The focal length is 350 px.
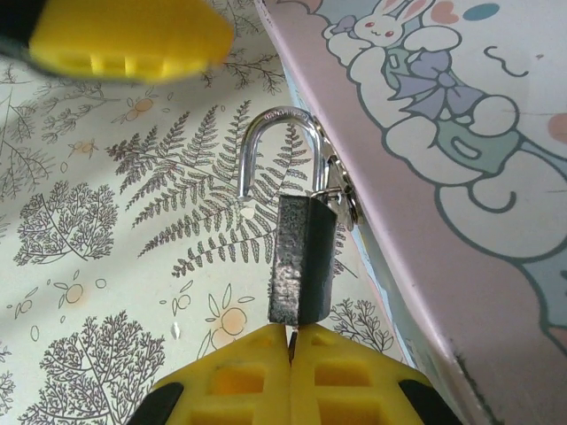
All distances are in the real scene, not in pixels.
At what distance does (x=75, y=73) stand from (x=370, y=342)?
0.137 m

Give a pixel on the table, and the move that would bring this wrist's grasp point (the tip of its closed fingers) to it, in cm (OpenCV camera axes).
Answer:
(89, 266), offset (-9.6, -1.0, 7.2)

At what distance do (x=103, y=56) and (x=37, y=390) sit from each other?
13.3 centimetres

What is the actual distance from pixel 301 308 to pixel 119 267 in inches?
4.40

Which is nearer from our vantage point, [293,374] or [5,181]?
[293,374]

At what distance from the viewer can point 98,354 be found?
141 millimetres

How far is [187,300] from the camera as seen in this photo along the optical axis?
0.144 meters

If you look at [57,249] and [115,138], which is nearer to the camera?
[57,249]

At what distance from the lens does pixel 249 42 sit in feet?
0.743

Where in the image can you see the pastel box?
(461,177)

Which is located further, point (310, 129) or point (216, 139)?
point (216, 139)

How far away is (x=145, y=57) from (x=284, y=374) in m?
0.108

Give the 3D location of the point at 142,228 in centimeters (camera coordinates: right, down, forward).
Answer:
(-7.0, 0.8, 16.9)

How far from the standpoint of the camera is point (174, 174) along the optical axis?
182 millimetres

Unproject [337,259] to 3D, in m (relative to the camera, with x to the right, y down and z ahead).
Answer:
(0.020, 0.019, 0.137)

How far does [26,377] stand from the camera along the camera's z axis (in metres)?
0.143

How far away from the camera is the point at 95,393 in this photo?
133mm

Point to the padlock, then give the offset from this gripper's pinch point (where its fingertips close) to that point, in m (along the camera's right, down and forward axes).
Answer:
(301, 261), offset (0.003, -0.024, -0.009)

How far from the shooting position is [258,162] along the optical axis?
6.80 inches

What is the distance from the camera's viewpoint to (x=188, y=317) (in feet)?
0.459
